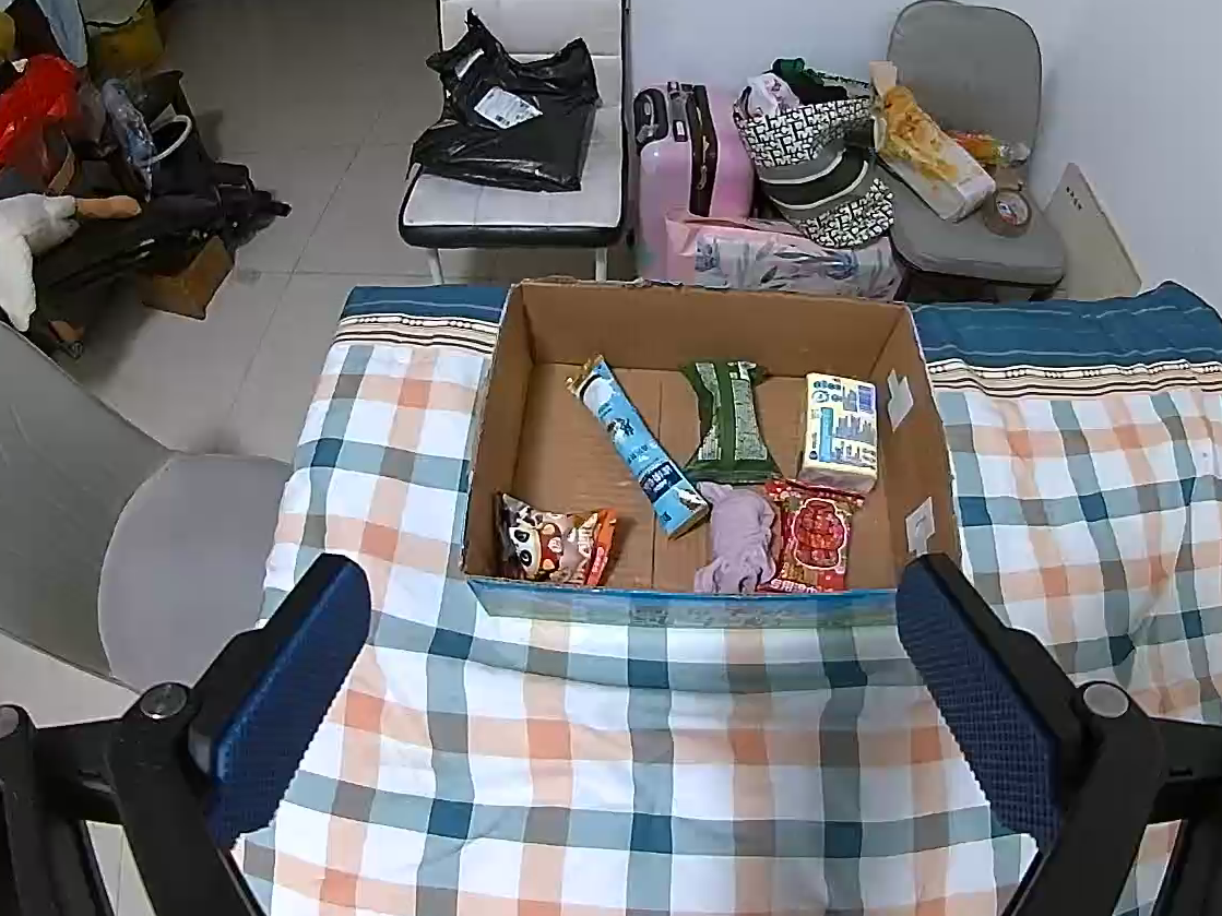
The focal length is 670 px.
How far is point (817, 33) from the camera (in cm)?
124.1
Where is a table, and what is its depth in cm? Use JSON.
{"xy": [625, 824], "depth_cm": 37.2}
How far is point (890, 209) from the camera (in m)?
1.211
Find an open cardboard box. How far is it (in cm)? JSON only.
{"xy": [514, 411], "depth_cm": 53.9}
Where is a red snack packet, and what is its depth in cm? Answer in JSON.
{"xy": [810, 535], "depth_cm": 47.7}
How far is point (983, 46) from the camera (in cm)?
115.0
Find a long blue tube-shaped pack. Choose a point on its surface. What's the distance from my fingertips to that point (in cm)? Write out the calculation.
Where the fingertips would meet: at (628, 538), depth ≈ 13.1 cm
Long blue tube-shaped pack: at (633, 443), depth ≈ 53.0 cm
Forward = object depth - fingertip depth = 53.0 - 13.1 = 39.9 cm
Right of the fingertips ≈ 0.4 cm
Down from the fingertips ≈ 2.8 cm
Straight-line distance = sqrt(forward^2 + right^2 + down^2) = sqrt(39.9^2 + 0.4^2 + 2.8^2) = 40.0 cm
